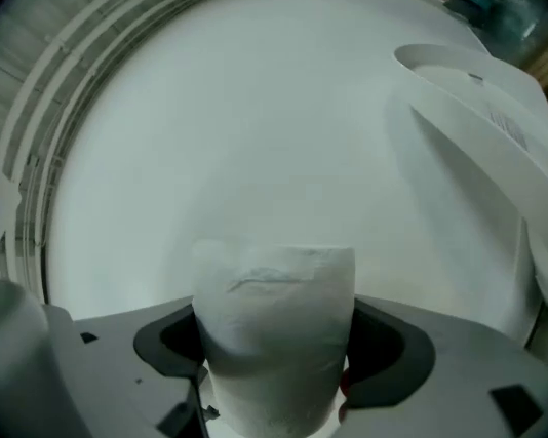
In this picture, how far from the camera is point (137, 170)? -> Around 25.5 cm.
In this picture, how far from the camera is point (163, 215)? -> Around 23.5 cm.
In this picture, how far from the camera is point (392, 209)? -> Around 18.9 cm.
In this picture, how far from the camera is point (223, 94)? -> Around 24.6 cm.
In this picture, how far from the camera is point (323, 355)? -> Around 6.7 cm.
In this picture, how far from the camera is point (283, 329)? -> Around 6.5 cm.
